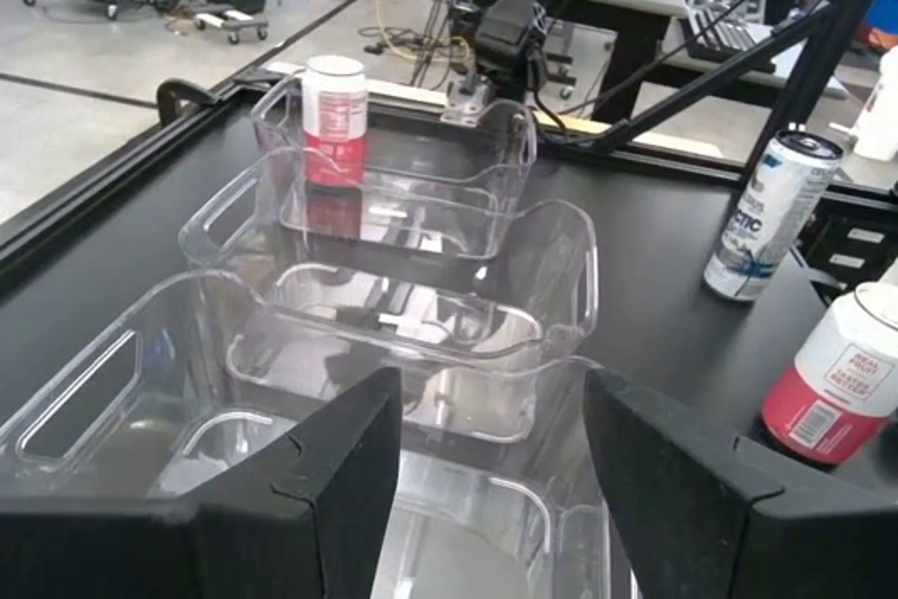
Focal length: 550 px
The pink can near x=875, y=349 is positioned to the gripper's right.
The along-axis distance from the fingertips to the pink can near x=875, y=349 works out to 19.9 cm.
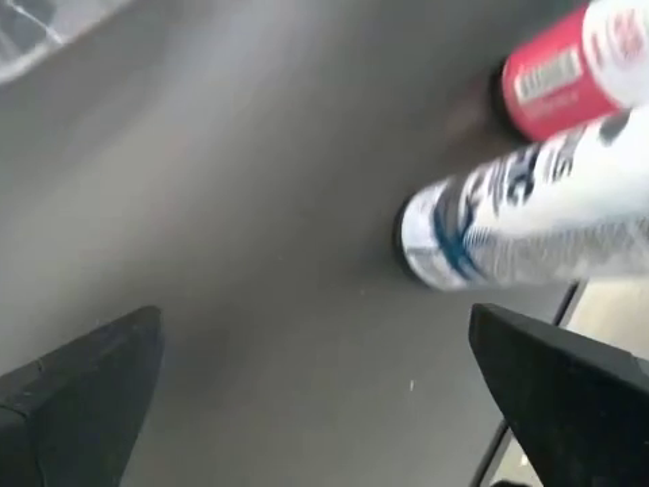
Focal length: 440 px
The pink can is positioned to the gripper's right.
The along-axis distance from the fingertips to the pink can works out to 12.9 cm.
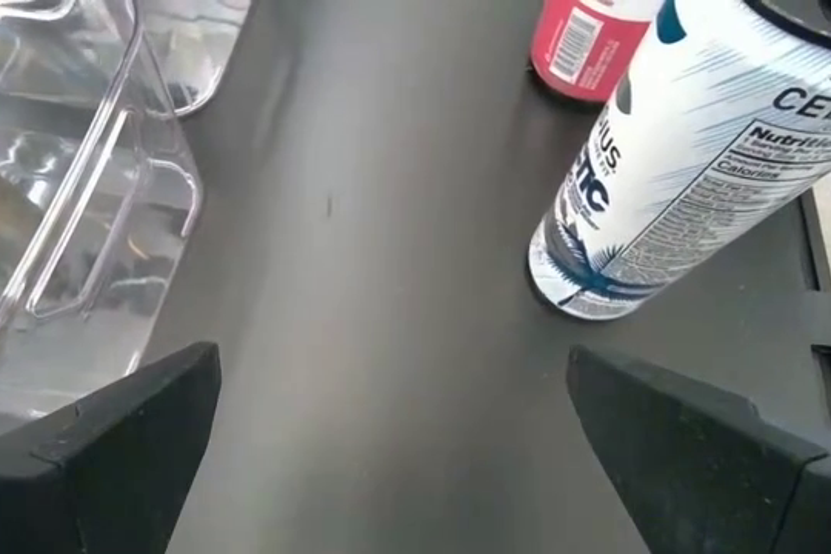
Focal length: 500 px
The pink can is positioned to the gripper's right.
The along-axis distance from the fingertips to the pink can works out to 15.4 cm.
